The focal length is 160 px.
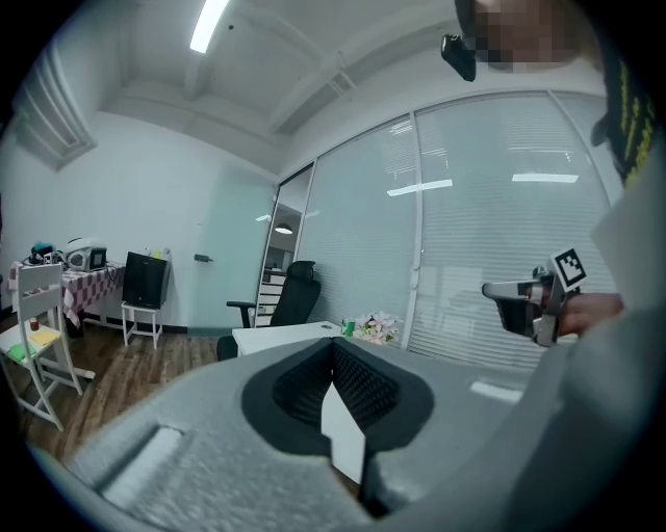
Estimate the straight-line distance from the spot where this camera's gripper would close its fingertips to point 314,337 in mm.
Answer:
718

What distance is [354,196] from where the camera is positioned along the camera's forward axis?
1159mm

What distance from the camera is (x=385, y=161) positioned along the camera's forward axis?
1006mm

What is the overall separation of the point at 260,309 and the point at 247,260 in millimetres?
771

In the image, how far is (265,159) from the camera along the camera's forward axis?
7.135 feet

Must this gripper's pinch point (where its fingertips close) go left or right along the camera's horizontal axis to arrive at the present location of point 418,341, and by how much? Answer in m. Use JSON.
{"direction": "right", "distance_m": 0.431}

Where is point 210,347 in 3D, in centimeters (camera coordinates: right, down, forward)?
(-143.4, 102.8, 144.9)

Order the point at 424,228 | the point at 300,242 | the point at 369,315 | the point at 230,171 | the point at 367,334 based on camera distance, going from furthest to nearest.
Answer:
the point at 230,171 → the point at 300,242 → the point at 424,228 → the point at 369,315 → the point at 367,334

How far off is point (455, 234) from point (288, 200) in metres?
2.138

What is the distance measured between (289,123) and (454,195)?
9.825 feet

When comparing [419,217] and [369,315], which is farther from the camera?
[419,217]

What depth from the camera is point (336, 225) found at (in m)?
1.235

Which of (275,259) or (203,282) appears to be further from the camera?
(275,259)

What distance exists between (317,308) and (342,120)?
6.777 feet

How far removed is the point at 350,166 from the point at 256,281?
191.9 centimetres

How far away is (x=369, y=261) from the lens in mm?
974

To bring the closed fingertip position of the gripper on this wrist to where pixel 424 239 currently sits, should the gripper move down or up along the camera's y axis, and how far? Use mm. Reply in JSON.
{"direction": "up", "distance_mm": 171}

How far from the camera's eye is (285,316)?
1152 millimetres

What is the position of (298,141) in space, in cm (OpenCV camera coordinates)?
(-55.0, -197.6, 218.5)

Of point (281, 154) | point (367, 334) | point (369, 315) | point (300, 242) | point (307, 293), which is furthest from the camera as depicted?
point (281, 154)

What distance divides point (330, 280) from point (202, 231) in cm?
174.5

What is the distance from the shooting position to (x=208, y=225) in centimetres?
166.8

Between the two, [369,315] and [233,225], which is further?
[233,225]

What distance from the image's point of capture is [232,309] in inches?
75.45

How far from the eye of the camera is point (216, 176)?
1.667 meters

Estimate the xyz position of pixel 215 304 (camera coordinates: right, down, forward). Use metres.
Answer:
(-1.529, 0.579, 1.761)

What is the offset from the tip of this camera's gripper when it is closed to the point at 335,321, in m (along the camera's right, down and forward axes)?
(0.020, 0.378, 0.966)
